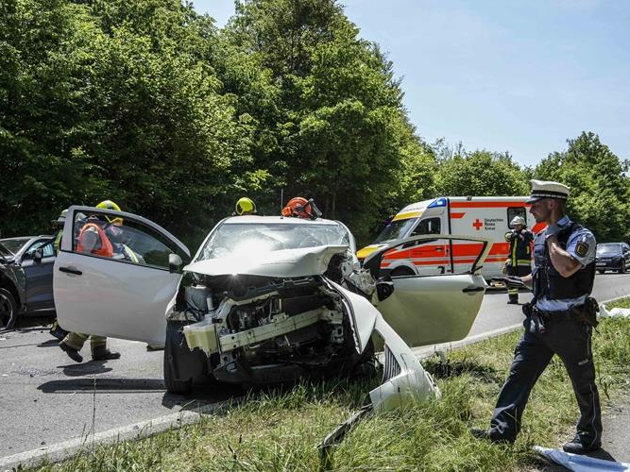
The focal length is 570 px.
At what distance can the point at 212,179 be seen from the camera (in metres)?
18.7

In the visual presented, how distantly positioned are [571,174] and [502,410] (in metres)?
51.6

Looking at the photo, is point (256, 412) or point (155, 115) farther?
point (155, 115)

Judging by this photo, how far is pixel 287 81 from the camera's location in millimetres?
28346

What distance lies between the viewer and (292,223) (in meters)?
6.43

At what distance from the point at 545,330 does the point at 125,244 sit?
14.3 ft

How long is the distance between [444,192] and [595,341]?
3250 centimetres

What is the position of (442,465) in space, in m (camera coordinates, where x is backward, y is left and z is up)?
(-3.24, -0.72, -1.30)

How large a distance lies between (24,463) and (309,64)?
28.8m

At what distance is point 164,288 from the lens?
589 centimetres

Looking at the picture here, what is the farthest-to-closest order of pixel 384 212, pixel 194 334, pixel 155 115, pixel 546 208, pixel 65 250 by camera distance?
pixel 384 212
pixel 155 115
pixel 65 250
pixel 194 334
pixel 546 208

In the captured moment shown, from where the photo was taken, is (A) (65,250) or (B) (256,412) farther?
(A) (65,250)

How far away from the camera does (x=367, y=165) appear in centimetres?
2434

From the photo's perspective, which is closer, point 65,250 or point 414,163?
point 65,250

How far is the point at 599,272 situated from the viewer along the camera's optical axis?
92.0 ft

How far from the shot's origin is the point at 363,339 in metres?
4.18

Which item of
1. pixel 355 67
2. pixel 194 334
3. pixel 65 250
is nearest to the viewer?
pixel 194 334

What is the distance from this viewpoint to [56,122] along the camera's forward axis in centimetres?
1374

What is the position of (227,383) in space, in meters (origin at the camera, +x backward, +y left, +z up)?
(-5.45, 0.84, -1.41)

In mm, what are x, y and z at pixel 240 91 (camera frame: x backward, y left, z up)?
(-24310, 3187, 6184)

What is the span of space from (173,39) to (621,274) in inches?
858

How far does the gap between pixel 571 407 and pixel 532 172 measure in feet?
180

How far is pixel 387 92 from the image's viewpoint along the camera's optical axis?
26757mm
